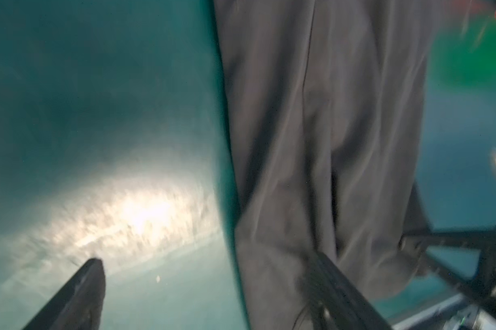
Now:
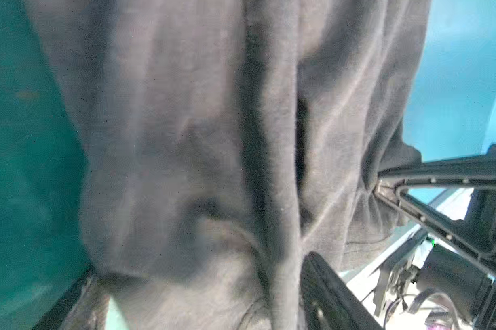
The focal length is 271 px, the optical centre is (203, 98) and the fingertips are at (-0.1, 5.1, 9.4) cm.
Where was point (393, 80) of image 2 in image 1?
[399, 166]
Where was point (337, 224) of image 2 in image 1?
[361, 254]
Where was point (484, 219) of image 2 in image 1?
[481, 273]
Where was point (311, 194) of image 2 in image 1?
[341, 229]
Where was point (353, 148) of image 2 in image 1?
[368, 204]
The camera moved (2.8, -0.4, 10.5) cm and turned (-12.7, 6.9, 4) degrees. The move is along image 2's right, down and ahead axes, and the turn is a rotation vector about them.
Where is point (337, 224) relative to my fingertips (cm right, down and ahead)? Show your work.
Same point in image 1: (361, 254)
Lens distortion: small, but non-square pixels can throw off triangulation
Depth by eye ≈ 15.4 cm
Right of the camera ≈ 7.6 cm
Down from the camera ≈ 6.7 cm
From the fingertips = (right, down, depth) − fingertips = (7.6, 6.7, 15.4) − (-0.1, 5.1, 9.4) = (7.7, 1.6, 6.0) cm
Between the fingers? no
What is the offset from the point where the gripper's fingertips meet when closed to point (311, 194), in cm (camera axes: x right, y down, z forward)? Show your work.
Same point in image 1: (341, 229)
Lens distortion: small, but non-square pixels can throw off triangulation
Depth by eye ≈ 12.6 cm
Right of the camera ≈ 5.0 cm
Down from the camera ≈ 4.2 cm
From the fingertips = (right, down, depth) − fingertips = (5.0, 4.2, 12.6) − (-0.1, 5.1, 9.4) = (5.1, -0.9, 3.2) cm
Between the fingers? no
